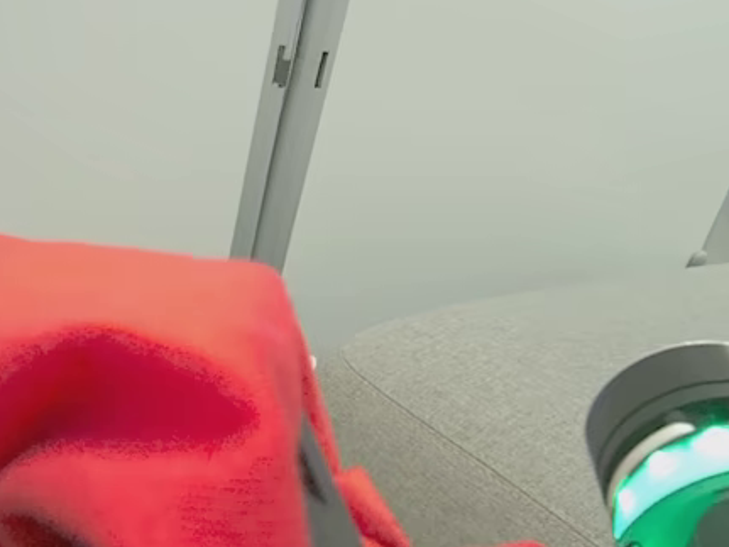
Query: Measure the straight-line distance from the spot at (616, 92) to the spot at (589, 204). (Unit: mm) No need to be exact. Format: JSON
Result: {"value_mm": 150}
Query: whether the spot at (616, 134) is farther from the viewer than the spot at (508, 2)
Format: JSON
Result: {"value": true}
Query: How far off is the spot at (420, 61) from whoever took this picture? (Unit: mm) No need to be exact. Format: JSON
Result: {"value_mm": 883}
Query: The spot at (596, 104) — depth? (Unit: mm) No need to be exact. Format: JSON
Result: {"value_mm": 1120}
Query: Tell me how far into the scene the spot at (589, 204) sits, measured from the camera. (Unit: mm) No need to be exact. Format: JSON
Result: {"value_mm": 1207}
Query: Relative to the camera, is the spot at (616, 92) nearer than the spot at (112, 85)? Format: JSON
Result: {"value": false}
